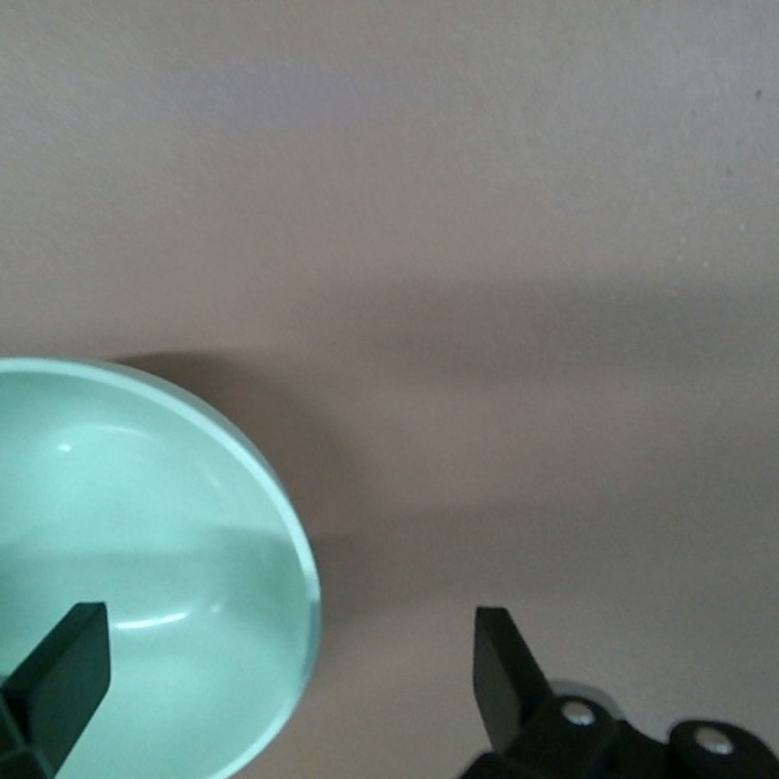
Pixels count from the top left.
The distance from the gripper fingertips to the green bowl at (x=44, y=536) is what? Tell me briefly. roughly 93 mm
